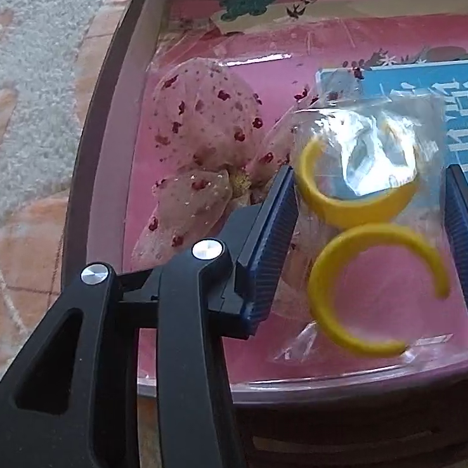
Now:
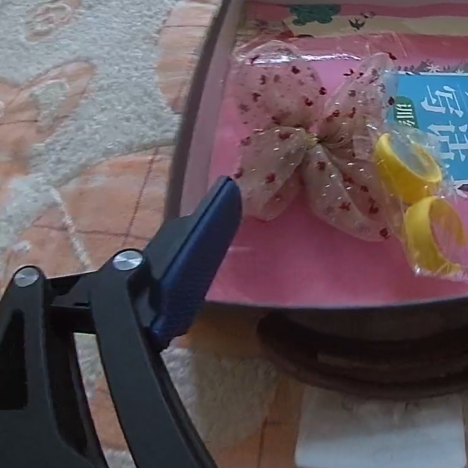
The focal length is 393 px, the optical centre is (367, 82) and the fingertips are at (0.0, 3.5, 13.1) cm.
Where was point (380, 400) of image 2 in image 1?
out of view
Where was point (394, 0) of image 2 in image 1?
out of view
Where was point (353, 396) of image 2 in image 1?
out of view
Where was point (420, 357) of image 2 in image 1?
[376, 439]
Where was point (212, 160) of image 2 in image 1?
[129, 202]
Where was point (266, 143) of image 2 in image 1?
[180, 191]
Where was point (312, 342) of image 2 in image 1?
[248, 425]
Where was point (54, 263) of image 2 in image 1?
out of view
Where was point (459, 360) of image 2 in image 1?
[427, 440]
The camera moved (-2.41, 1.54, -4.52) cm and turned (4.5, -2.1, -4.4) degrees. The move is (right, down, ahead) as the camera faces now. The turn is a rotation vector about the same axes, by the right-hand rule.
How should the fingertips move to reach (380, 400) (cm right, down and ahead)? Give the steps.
Match in image 1: out of view, so can't triangulate
Estimated depth: about 11.2 cm
Right of the camera: about 0.5 cm
Down from the camera: about 12.0 cm
Offset = (right, down, depth) - fingertips = (0.5, 12.0, 11.2) - (0.0, 3.5, 13.1) = (0.5, 8.5, -1.9) cm
Between the fingers? no
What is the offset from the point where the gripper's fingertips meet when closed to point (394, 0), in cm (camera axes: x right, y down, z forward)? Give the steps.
Match in image 1: out of view, so can't triangulate
Estimated depth: about 29.6 cm
Right of the camera = (x - centre x) * depth / focal length = (394 - 367) * 29.6 / 393 = 2.0 cm
Down from the camera = (y - centre y) * depth / focal length = (0 - 82) * 29.6 / 393 = -6.2 cm
Offset = (right, down, depth) - fingertips = (2.0, -6.2, 29.6) - (0.0, 3.5, 13.1) = (2.0, -9.7, 16.5) cm
Between the fingers? no
